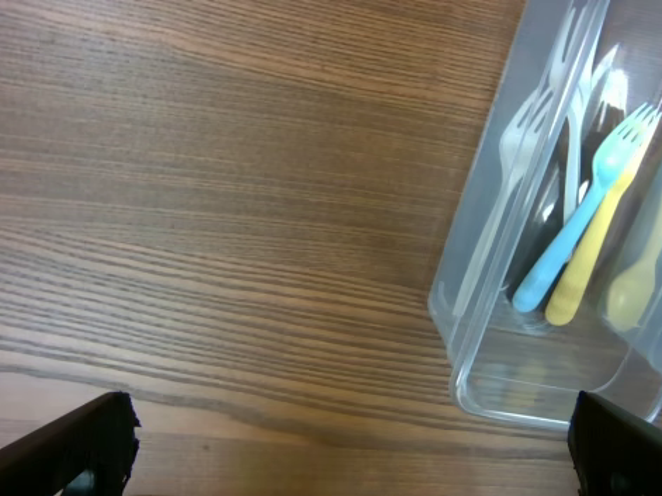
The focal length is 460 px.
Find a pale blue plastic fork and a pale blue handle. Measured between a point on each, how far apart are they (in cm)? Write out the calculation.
Pale blue plastic fork: at (617, 148), depth ~ 31.2 cm
Pale blue handle: at (537, 283), depth ~ 33.4 cm
Difference across the image ~ 10.5 cm
Depth difference = 33.4 - 31.2 = 2.2 cm
Straight-line distance = sqrt(difference across the image**2 + depth difference**2) = sqrt(10.5**2 + 2.2**2) = 10.7 cm
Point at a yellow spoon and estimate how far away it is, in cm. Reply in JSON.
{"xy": [630, 292], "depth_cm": 34.9}
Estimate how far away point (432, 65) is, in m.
0.284
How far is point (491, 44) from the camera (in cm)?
28.4
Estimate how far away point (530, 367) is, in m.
0.363
